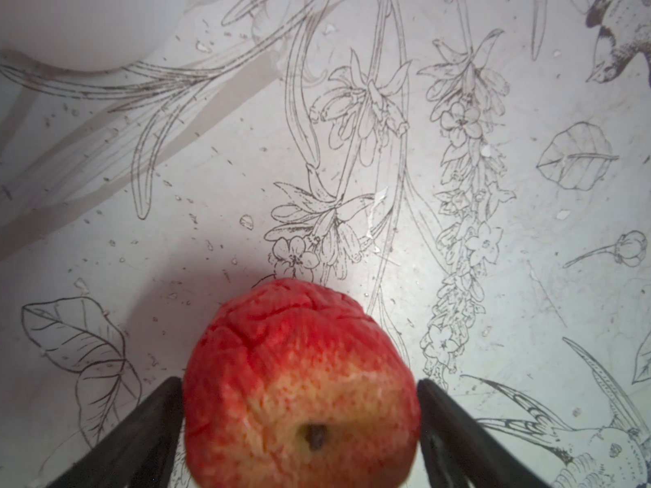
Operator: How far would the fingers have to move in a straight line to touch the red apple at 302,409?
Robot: 1.3 inches
